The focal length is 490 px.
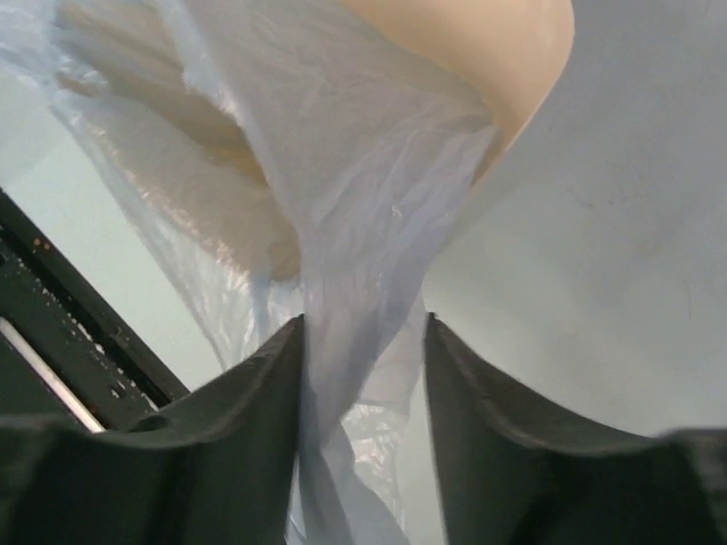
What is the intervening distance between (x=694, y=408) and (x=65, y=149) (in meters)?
0.663

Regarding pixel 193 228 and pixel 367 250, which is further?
pixel 193 228

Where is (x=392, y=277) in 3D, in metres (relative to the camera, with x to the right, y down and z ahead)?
(0.009, 0.002, 0.147)

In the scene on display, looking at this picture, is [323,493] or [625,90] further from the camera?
[625,90]

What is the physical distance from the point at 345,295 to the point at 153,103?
6.54 inches

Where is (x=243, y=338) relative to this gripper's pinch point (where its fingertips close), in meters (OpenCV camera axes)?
(-0.049, 0.010, 0.050)

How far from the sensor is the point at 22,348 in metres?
0.473

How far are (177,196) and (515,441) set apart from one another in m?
0.188

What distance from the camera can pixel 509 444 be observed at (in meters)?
0.060

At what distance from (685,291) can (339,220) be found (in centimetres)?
43.6

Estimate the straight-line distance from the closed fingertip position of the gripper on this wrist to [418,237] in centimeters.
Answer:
3.3

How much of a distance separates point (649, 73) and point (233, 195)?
472mm

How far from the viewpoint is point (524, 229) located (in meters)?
0.471

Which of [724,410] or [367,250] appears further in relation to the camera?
[724,410]

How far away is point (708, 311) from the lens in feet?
1.481

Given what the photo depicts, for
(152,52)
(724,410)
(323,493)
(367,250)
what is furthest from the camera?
(724,410)

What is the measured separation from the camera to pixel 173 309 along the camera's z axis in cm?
47.5

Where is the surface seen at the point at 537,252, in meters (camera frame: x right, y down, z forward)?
(0.167, -0.019, 0.467)

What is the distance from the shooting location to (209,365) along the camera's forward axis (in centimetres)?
46.5

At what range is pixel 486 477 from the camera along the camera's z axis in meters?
0.064

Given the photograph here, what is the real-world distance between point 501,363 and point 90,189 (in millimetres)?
442

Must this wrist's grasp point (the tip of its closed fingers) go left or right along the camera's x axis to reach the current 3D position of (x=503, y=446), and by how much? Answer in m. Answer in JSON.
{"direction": "right", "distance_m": 0.017}

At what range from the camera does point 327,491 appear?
0.123 meters

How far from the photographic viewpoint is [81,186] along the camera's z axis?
0.498 m

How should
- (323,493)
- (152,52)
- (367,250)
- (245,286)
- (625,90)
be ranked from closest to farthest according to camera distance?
(323,493)
(367,250)
(245,286)
(152,52)
(625,90)

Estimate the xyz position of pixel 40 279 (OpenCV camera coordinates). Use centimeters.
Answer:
(-32.0, 0.7, 48.5)

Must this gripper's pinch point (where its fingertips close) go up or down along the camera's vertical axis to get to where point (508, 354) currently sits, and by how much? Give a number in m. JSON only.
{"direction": "down", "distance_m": 0.060}
